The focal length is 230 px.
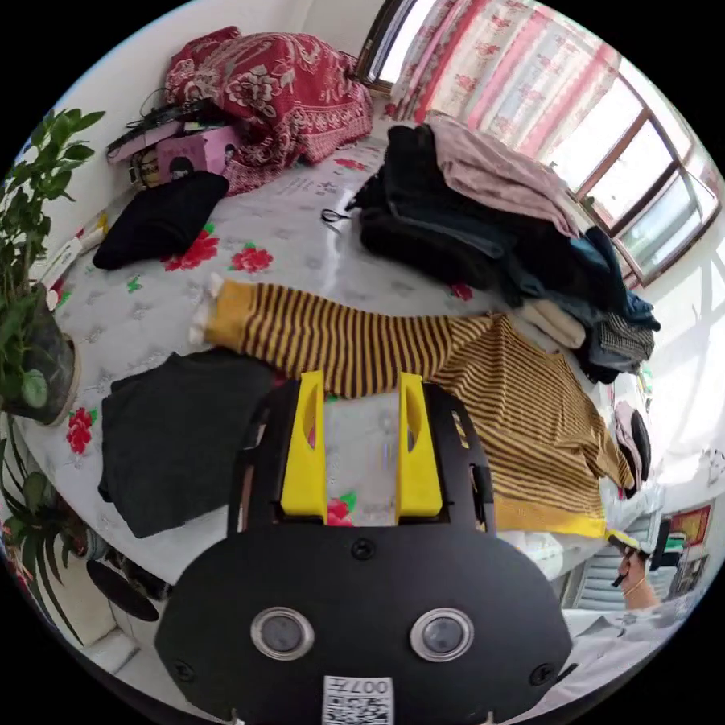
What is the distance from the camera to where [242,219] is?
1.651ft

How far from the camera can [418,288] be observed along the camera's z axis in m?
0.536

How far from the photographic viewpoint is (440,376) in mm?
432

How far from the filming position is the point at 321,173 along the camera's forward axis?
2.427 feet

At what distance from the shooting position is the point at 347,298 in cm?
46.0

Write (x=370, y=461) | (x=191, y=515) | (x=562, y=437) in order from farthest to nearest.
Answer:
(x=562, y=437) > (x=370, y=461) > (x=191, y=515)

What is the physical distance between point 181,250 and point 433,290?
2.089 feet

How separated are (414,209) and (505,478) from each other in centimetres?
61.9

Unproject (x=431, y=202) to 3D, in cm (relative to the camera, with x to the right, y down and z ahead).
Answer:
(15.0, -35.4, 41.4)

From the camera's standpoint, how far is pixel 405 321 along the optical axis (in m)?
0.460

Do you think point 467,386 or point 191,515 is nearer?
point 191,515

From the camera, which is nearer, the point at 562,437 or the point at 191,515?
the point at 191,515

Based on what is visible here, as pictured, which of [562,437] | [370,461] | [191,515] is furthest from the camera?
[562,437]

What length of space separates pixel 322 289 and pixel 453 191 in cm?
34.3

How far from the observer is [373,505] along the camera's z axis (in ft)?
0.984

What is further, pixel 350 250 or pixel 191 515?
pixel 350 250

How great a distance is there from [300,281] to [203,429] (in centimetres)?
33.8

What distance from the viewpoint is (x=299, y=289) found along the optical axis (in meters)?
0.440

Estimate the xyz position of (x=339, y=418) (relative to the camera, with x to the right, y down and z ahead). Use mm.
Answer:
(-36, 87, 348)

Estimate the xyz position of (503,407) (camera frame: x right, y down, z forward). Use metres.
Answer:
(0.305, 0.095, 0.426)

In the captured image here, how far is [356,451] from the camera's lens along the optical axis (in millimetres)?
332

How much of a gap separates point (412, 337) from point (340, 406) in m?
0.198

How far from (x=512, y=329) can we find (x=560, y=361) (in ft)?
0.857
